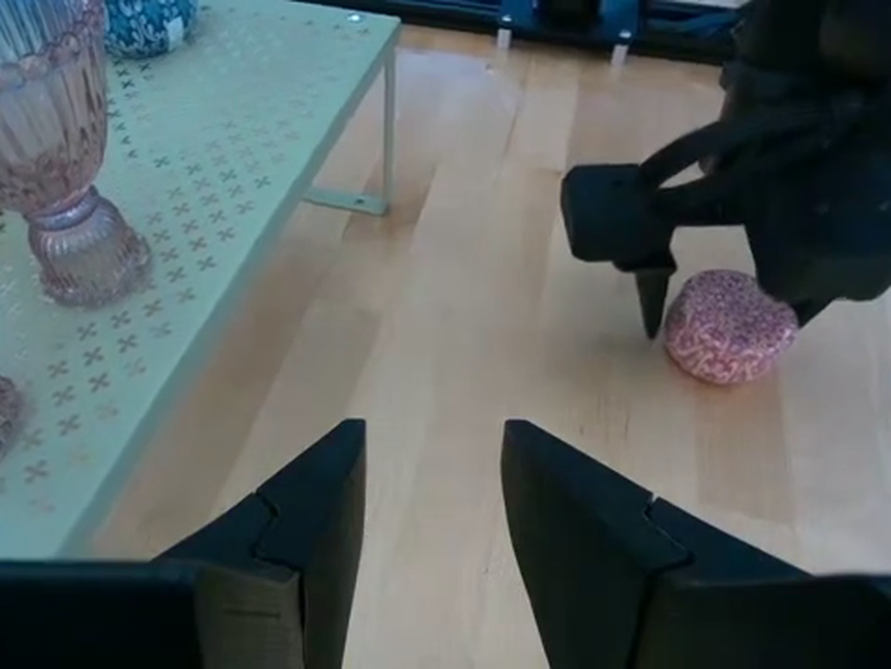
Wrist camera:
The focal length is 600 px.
**Question:** How far does the hand need to go straight ahead to be even with the blue patterned candle holder at x=138, y=30, in meters?
**Answer:** 0.230m ahead.

**Question:** In this picture, the blue patterned candle holder at x=138, y=30 is left of the gripper or right?
**Answer:** Going by the photo, left.

**Question:** Give the vertical distance between the gripper's pointing direction and the blue patterned candle holder at x=138, y=30 in the hand-mounted camera view. Measure in meters.
**Answer:** The blue patterned candle holder at x=138, y=30 is 0.098m up.

